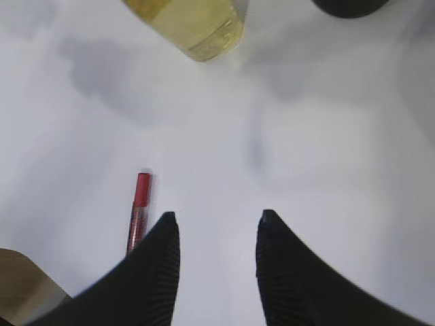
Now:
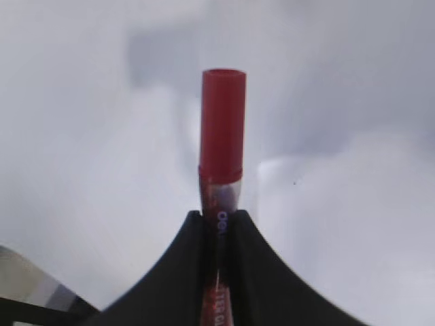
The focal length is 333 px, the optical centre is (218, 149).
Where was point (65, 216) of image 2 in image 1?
[63, 233]
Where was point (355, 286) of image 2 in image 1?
[213, 272]
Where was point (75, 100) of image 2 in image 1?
[80, 168]
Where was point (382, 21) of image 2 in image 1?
[212, 140]
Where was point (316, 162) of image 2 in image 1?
[191, 202]
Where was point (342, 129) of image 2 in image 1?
[201, 185]
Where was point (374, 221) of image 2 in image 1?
[218, 232]
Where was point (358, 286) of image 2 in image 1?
[214, 272]
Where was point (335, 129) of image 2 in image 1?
[198, 185]
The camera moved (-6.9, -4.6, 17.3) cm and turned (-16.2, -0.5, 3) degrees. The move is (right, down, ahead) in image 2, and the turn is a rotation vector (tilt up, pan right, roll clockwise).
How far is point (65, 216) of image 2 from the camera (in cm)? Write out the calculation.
Same point in image 1: (63, 233)
Lens distortion: small
Without the rotation = (63, 233) rotated by (16.2, 0.5, -3) degrees = (74, 145)
Shift in y = 145 - 216 = -71 px
Pixels from centre = 145 - 149 = -4 px
Depth = (focal length * move down - pixels from centre * move ahead) / shift = (333 * (-4.6) - (-4) * 17.3) / (-71) = (-1531.8 - (-69.2)) / (-71) = -1462.6 / (-71) = 20.6 cm
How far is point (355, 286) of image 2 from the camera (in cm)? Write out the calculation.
Same point in image 1: (213, 272)
Lens distortion: small
Without the rotation = (213, 272) rotated by (16.2, 0.5, -3) degrees = (220, 173)
Shift in x = 220 - 355 = -135 px
Pixels from centre = 220 - 218 = 2 px
Depth = (focal length * move right - pixels from centre * move ahead) / shift = (333 * (-6.9) - 2 * 17.3) / (-135) = (-2297.7 - 34.6) / (-135) = -2332.3 / (-135) = 17.3 cm
